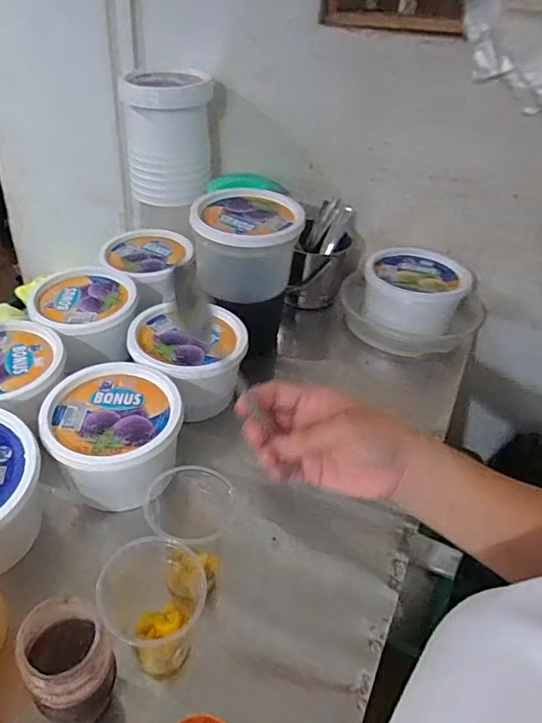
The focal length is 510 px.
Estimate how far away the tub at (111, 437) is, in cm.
65.7
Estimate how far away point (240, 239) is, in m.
0.767
